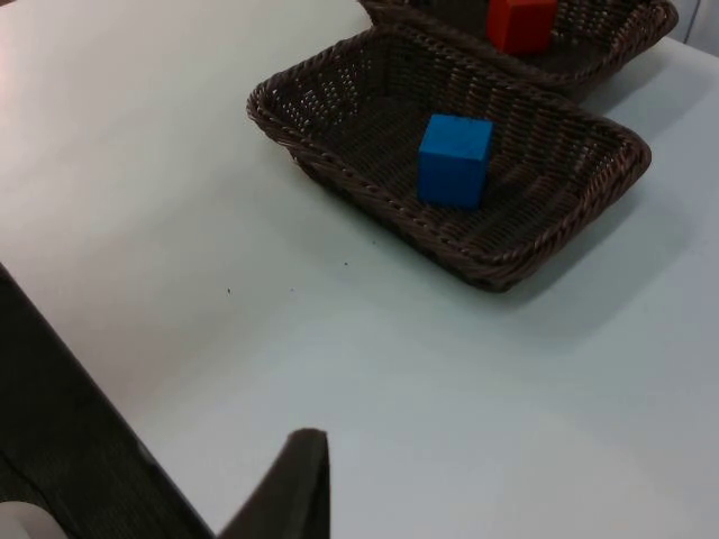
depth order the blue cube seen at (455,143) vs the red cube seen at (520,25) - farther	the red cube
